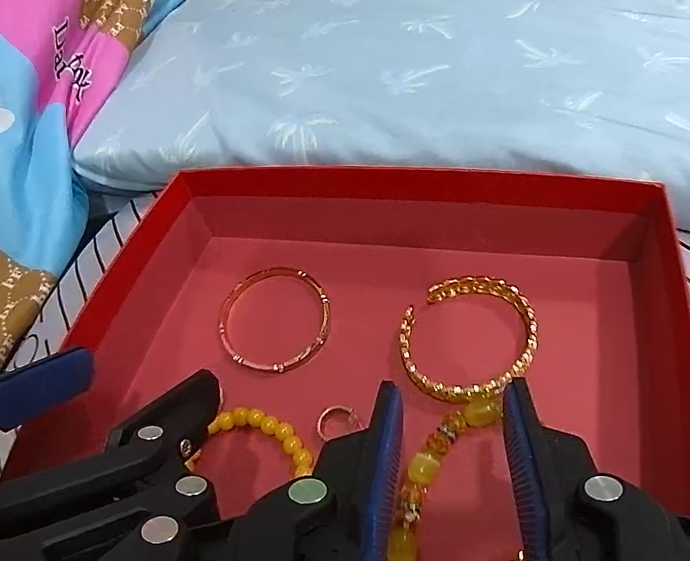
When you look at this photo, can you tell me which of the two, the surface at (297, 541) or the surface at (328, 268), is positioned farther away from the camera that took it? Answer: The surface at (328, 268).
When you look at this photo, can you tell me which of the two, the surface at (314, 260) or the surface at (477, 0), is positioned farther away from the camera that took it? Answer: The surface at (477, 0).
When you look at this photo, can you tell me which of the two, the surface at (579, 172) or the surface at (476, 100), is positioned farther away from the camera that took it? Answer: The surface at (476, 100).
What's the depth of the surface at (394, 331) in this frame in centimeters? No need to be exact. Answer: Approximately 21 cm.
If I drew a straight line from the surface at (394, 331) to the surface at (579, 172), how long would it be in centimeters? No need to be exact. Answer: Approximately 11 cm.
How far are the surface at (476, 100) and the surface at (477, 0) from each other in centimeters? No need to be exact. Answer: Approximately 18 cm.
Compute the norm of the vector from the surface at (314, 260) to the surface at (297, 541). Give it in centimeters. No need to be exact. Answer: Approximately 19 cm.
